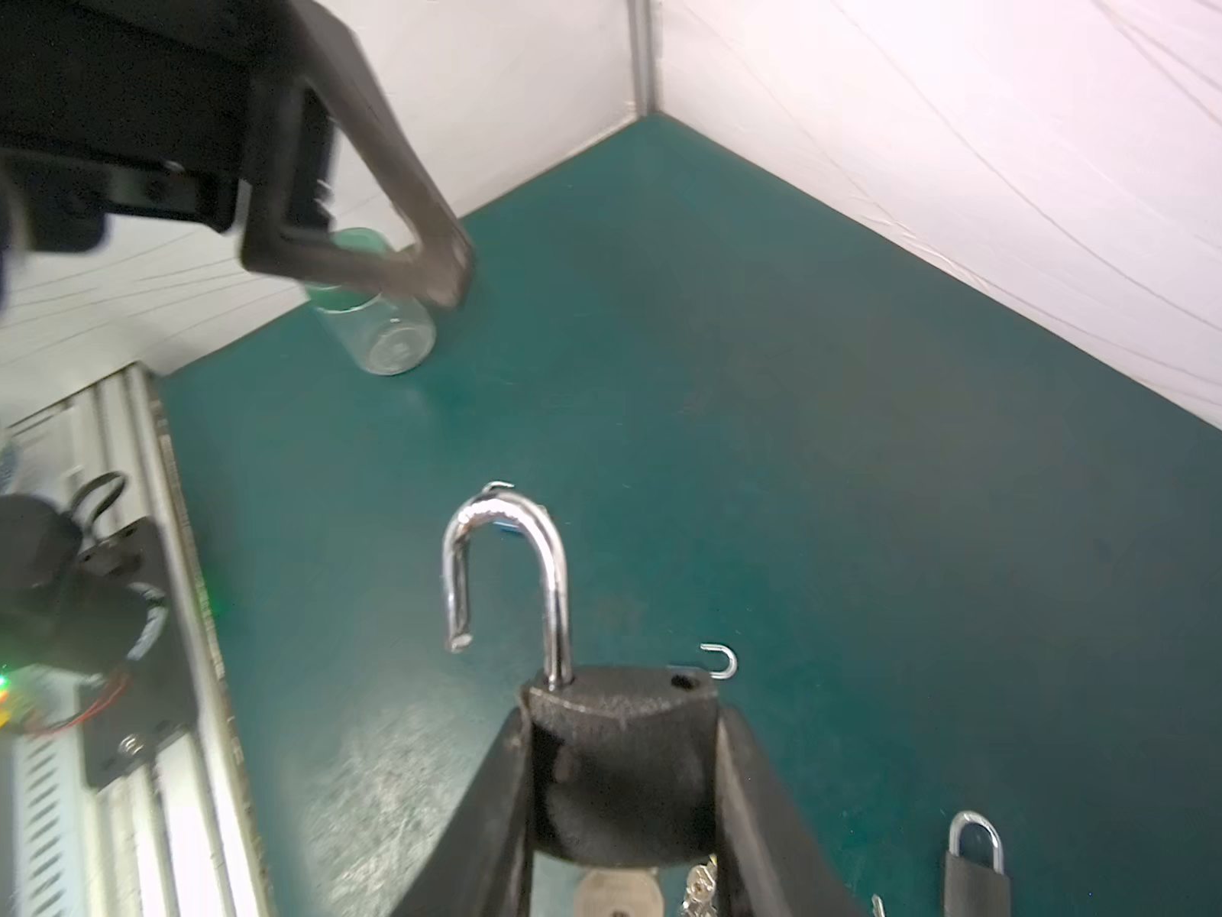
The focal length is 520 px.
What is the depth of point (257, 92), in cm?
13.1
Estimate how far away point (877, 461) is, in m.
0.42
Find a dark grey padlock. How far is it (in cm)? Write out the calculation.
Pixel: (977, 886)
Endpoints: (943, 863), (1003, 863)
Apparent size = 1003 - 943 = 60 px
True size: about 3.4 cm
Distance = focal length * true size / apparent size = 520 * 3.4 / 60 = 29.5 cm
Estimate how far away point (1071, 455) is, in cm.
41.0
